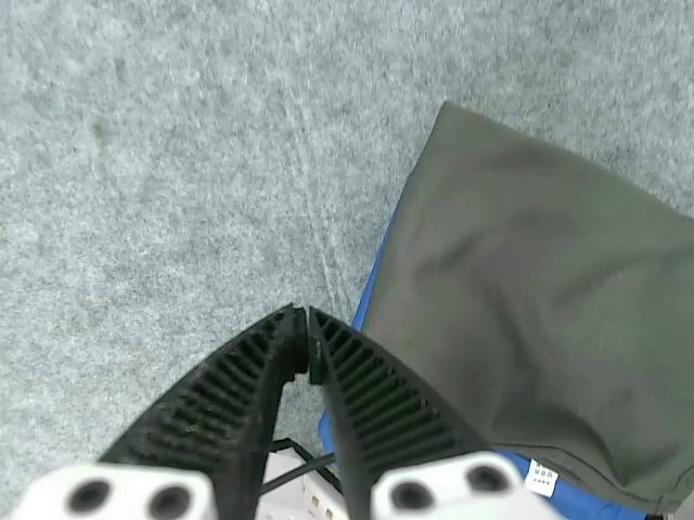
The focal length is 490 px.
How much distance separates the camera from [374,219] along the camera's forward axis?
0.265 metres

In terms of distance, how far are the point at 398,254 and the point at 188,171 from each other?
0.119m

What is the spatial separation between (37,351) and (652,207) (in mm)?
318

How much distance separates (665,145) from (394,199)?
15.1 centimetres

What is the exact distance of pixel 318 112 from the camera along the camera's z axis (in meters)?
0.257

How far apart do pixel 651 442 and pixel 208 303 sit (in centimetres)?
22.0

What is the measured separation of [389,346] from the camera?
0.224 meters

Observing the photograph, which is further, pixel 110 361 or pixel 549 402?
pixel 110 361

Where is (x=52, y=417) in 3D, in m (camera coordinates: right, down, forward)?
(-0.157, 0.090, 0.270)

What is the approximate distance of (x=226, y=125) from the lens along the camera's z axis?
256 mm

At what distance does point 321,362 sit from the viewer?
0.383ft

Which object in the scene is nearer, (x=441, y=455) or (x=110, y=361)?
(x=441, y=455)

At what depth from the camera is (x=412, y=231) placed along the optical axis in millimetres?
228

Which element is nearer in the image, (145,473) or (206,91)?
(145,473)

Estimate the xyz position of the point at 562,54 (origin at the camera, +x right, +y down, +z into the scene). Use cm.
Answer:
(11.7, -10.5, 26.0)

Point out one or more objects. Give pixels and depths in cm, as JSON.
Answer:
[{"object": "folded dark olive shirt", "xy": [531, 293], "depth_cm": 22.4}, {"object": "blue shirt", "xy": [586, 496], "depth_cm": 23.0}]

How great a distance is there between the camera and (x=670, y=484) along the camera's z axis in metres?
0.211

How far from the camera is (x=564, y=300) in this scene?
0.223 meters
